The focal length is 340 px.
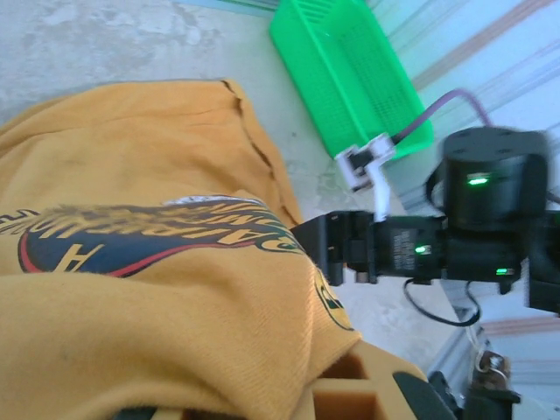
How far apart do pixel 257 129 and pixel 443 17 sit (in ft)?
1.448

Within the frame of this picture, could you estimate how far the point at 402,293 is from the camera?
60.0cm

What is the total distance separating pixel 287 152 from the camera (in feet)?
1.813

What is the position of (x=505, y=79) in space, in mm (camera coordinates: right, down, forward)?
(402, -226, 593)

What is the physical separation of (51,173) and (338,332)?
34.1cm

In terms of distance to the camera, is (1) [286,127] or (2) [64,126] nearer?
(2) [64,126]

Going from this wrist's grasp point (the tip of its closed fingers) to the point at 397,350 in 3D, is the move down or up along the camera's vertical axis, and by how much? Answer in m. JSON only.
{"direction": "down", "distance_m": 0.194}

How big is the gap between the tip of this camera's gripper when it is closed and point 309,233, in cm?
19.7

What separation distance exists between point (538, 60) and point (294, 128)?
417mm

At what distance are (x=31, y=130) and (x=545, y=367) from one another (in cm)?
91.3

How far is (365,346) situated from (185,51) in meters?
0.524

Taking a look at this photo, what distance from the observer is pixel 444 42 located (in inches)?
25.34

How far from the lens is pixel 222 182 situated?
446 millimetres

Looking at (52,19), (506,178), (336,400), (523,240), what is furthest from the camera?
(52,19)

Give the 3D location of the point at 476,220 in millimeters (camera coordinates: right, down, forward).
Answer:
(145, 9, 245)

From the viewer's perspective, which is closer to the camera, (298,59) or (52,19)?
(52,19)

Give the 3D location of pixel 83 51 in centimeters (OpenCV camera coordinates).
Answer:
(-23.1, -18.7, 40.3)

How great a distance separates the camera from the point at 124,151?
0.373 m

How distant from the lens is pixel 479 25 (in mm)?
601

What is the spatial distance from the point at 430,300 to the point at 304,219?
0.319 meters

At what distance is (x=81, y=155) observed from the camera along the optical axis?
34.6cm

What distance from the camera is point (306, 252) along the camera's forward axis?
0.958 ft

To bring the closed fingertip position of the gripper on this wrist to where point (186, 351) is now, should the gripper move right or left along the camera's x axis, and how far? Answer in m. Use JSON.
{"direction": "left", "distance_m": 0.017}

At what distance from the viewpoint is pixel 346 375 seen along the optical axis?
0.073m

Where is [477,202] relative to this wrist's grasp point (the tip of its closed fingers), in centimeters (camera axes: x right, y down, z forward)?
(14.0, -3.8, 14.4)

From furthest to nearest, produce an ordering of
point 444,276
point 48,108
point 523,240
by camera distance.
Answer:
point 48,108 → point 444,276 → point 523,240
